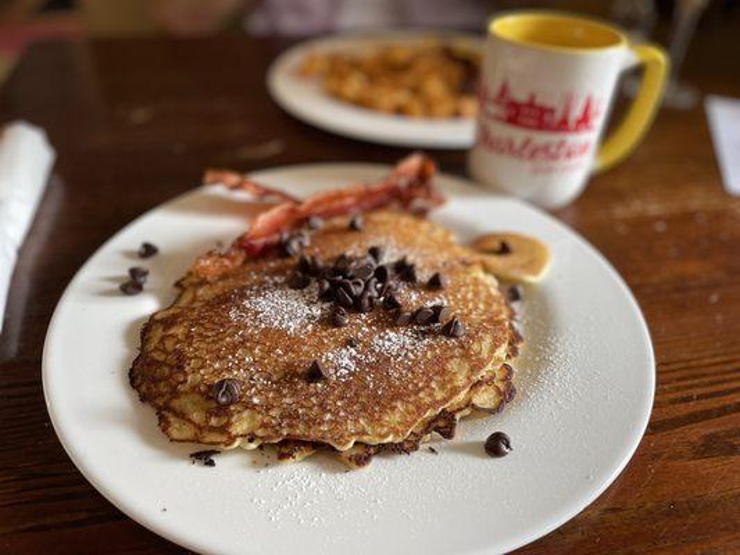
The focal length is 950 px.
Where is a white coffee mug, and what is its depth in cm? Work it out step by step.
Location: (557, 104)
Edges: (497, 189), (610, 25)
Size in the image = √((610 - 497)² + (189 - 25)²) = 199 px
True size ≈ 11.9 cm
Depth = focal length · true size / size in the image = 950 · 11.9 / 199 = 56.8 cm
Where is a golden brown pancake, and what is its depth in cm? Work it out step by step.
Location: (350, 355)
Edges: (131, 378), (508, 322)
Size in the image = √((508 - 131)² + (378 - 322)²) = 381 px
True size ≈ 17.9 cm
Depth = focal length · true size / size in the image = 950 · 17.9 / 381 = 44.6 cm
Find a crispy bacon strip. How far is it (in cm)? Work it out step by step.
Location: (328, 206)
Edges: (192, 269), (433, 172)
Size in the image = √((433 - 192)² + (269 - 172)²) = 260 px
True size ≈ 15.3 cm
Depth = focal length · true size / size in the image = 950 · 15.3 / 260 = 55.9 cm
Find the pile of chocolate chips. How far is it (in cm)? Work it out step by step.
Location: (364, 287)
Edges: (282, 253), (464, 326)
Size in the image = √((464 - 282)² + (326 - 253)²) = 196 px
True size ≈ 9.8 cm
Depth = focal length · true size / size in the image = 950 · 9.8 / 196 = 47.5 cm
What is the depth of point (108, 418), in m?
0.414
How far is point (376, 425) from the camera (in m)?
0.419
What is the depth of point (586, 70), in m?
0.540
